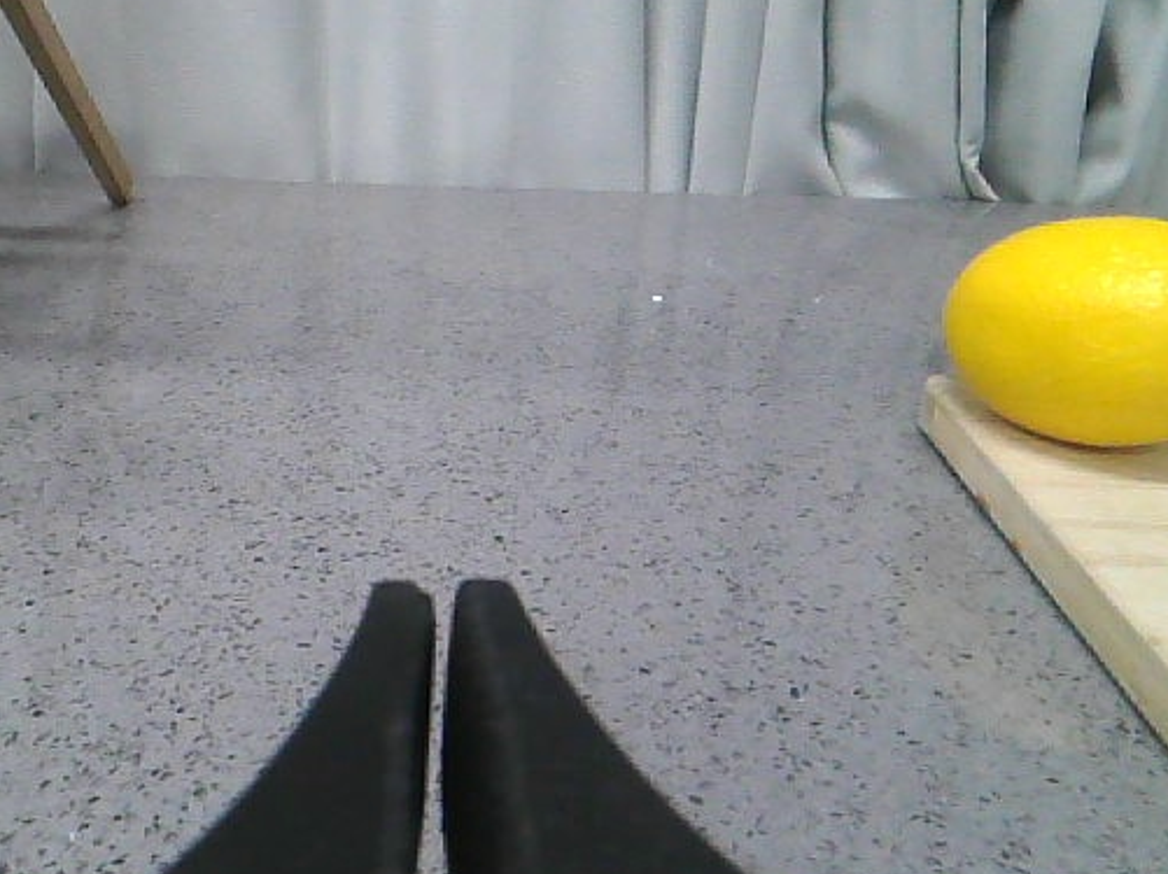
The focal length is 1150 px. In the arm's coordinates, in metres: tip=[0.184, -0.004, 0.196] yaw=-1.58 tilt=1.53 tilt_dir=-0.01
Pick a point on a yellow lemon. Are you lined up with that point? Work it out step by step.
Yellow lemon: pixel (1071, 327)
Going straight down, the gripper lands: below the picture
Offset right in the picture ≈ 0.173 m
Offset up in the picture ≈ 0.193 m
Picture right, in the arm's axes = (cos(yaw), sin(yaw)) = (cos(-1.58), sin(-1.58)) = (-0.009, -1.000)
Picture up, in the arm's axes = (-sin(yaw), cos(yaw)) = (1.000, -0.009)
Move = offset right × picture right + offset up × picture up = 0.173 × (-0.009, -1.000) + 0.193 × (1.000, -0.009) = (0.191, -0.175) m
Target = tip + move = (0.184, -0.004) + (0.191, -0.175) = (0.375, -0.179) m
Distance to move = √(0.191² + (-0.175)²) = 0.259 m
Lined up (within 0.02 m)? 0.259 ≥ 0.02, so no
